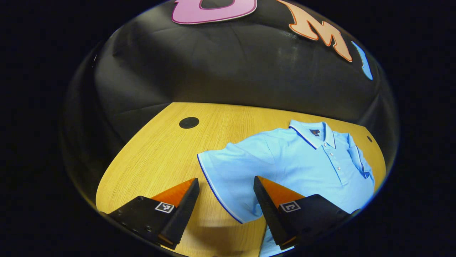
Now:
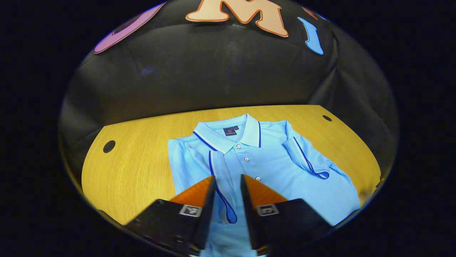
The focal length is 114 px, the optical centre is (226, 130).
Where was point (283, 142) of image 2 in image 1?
[347, 148]
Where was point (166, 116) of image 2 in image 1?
[256, 108]
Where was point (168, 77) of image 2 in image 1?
[268, 74]
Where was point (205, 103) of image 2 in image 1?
[291, 105]
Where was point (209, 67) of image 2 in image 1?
[302, 76]
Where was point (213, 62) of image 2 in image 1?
[305, 72]
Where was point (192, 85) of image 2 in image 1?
[286, 86]
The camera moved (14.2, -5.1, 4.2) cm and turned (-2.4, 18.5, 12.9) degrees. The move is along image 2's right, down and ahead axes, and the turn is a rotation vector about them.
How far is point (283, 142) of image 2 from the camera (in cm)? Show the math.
Match in image 1: (347, 148)
Lens distortion: too large to triangulate
Depth by eye ~ 22.9 cm
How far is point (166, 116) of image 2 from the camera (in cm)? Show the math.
Match in image 1: (256, 108)
Lens distortion: too large to triangulate
Depth by eye ~ 31.1 cm
